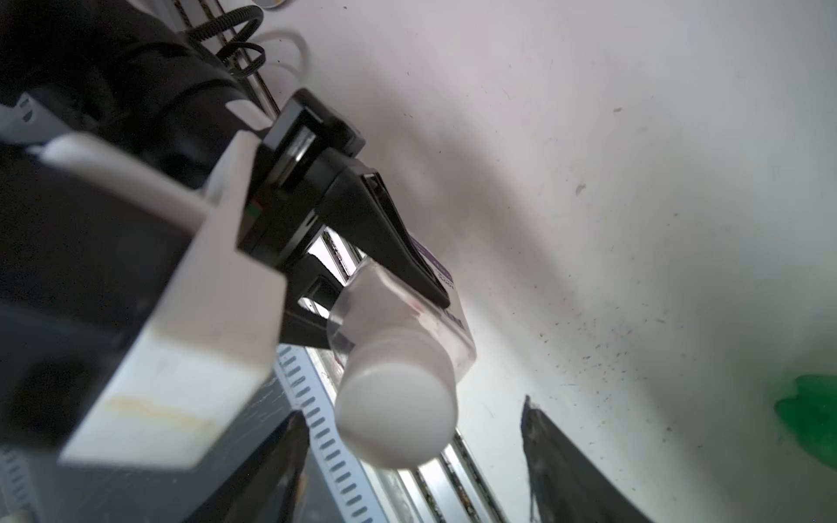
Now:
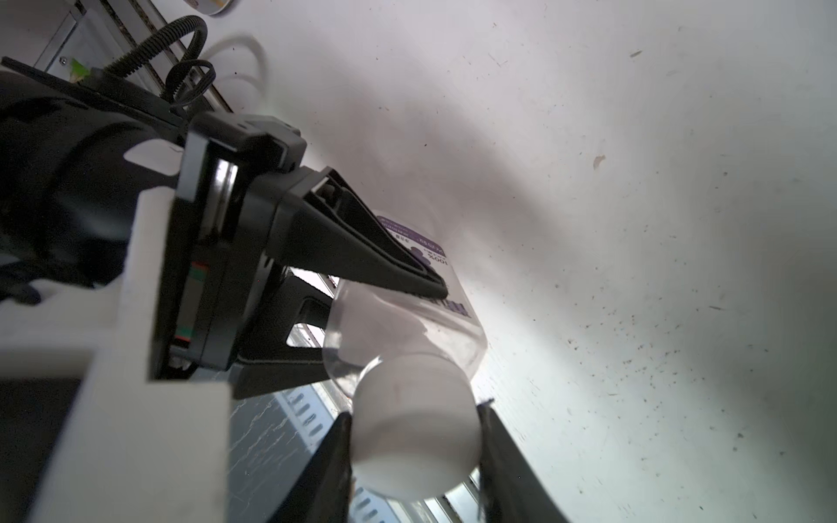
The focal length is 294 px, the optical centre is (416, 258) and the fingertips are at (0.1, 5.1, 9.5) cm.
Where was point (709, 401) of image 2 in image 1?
[648, 398]
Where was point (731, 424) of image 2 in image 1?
[663, 419]
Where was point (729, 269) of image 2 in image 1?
[672, 291]
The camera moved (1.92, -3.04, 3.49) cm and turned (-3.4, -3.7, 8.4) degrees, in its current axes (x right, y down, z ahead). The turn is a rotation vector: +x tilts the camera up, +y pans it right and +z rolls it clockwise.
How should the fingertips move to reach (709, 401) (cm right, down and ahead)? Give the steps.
Same point in image 1: (648, 398)
Lens distortion: small
Without the rotation = (648, 398) rotated by (3.4, 3.7, -8.4) degrees = (692, 347)
Parallax in y = 347 - 401 = -54 px
Pixels from centre = 347 - 258 = 89 px
Depth = (focal length · move down - pixels from centre · move ahead) / parallax = (294 · (-3.04) - 89 · 3.49) / (-54) = (-893.76 - 310.61) / (-54) = -1204.37 / (-54) = 22.3 cm
Right of the camera ≈ 22.4 cm
Down from the camera ≈ 10.2 cm
From the fingertips = (right, down, depth) - fingertips = (22.4, 10.2, 22.3) - (0.1, 5.1, 9.5) = (22.3, 5.1, 12.8) cm
Between the fingers? no
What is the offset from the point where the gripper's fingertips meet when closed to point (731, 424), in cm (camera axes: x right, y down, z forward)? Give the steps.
Same point in image 1: (663, 419)
Lens distortion: small
Without the rotation = (663, 419) rotated by (3.4, 3.7, -8.4) degrees = (711, 366)
Parallax in y = 366 - 424 = -58 px
Pixels from centre = 366 - 258 = 108 px
Depth = (focal length · move down - pixels from centre · move ahead) / parallax = (294 · (-3.04) - 108 · 3.49) / (-58) = (-893.76 - 376.92) / (-58) = -1270.68 / (-58) = 21.9 cm
Right of the camera ≈ 23.6 cm
Down from the camera ≈ 11.7 cm
From the fingertips = (right, down, depth) - fingertips = (23.6, 11.7, 21.9) - (0.1, 5.1, 9.5) = (23.5, 6.6, 12.4) cm
Between the fingers? no
